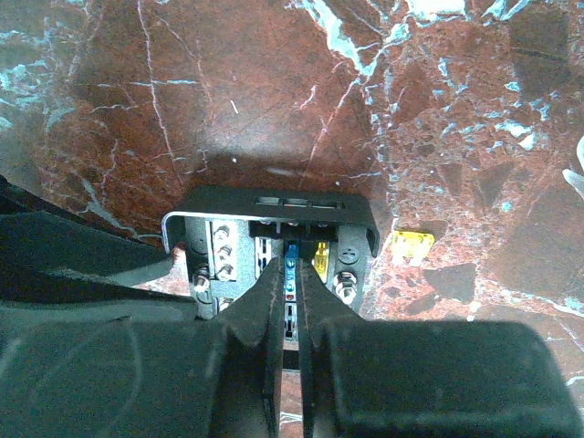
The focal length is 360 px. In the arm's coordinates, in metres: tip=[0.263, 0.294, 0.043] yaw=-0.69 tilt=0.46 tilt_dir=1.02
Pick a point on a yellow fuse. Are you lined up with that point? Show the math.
Yellow fuse: pixel (412, 245)
Going straight down, the gripper lands at: (288, 231)
Offset right in the picture ≈ 0.061 m
Offset up in the picture ≈ -0.005 m
Picture right, in the arm's axes = (cos(yaw), sin(yaw)) = (cos(-0.69), sin(-0.69)) = (0.771, -0.637)
Picture up, in the arm's axes = (-sin(yaw), cos(yaw)) = (0.637, 0.771)
Move = offset right × picture right + offset up × picture up = 0.061 × (0.771, -0.637) + (-0.005) × (0.637, 0.771) = (0.044, -0.043) m
New position = tip + move = (0.263, 0.294) + (0.044, -0.043) = (0.307, 0.251) m
Length of the move = √(0.044² + (-0.043)²) = 0.062 m
Lined up (within 0.02 m)? 0.062 ≥ 0.02, so no
